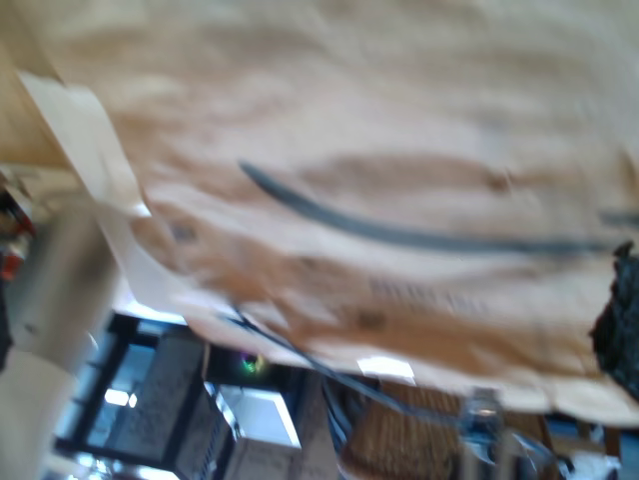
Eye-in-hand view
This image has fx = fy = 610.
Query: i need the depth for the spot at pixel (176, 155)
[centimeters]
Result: It's about 39.4 centimeters away.
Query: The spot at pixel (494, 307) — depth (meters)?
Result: The spot at pixel (494, 307) sits about 0.452 meters away.
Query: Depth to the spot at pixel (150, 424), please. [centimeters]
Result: I'd estimate 236.5 centimeters.
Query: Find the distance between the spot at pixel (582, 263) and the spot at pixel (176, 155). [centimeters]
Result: 27.2 centimeters or so.
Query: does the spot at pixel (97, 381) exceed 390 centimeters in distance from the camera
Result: no
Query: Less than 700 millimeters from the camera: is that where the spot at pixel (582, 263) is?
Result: yes
